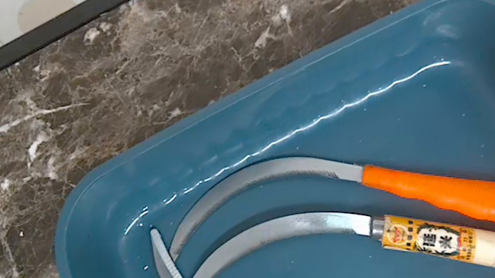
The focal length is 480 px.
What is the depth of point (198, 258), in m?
0.377
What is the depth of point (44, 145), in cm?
41.7
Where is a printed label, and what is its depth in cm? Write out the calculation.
Pixel: (414, 235)
Endpoints: (384, 230), (474, 245)
Span in pixels = √((474 - 384)² + (245 - 230)²) = 91 px
True span ≈ 6.2 cm
Distance = focal length · true span / span in pixels = 480 · 6.2 / 91 = 32.7 cm
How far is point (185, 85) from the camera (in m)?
0.416
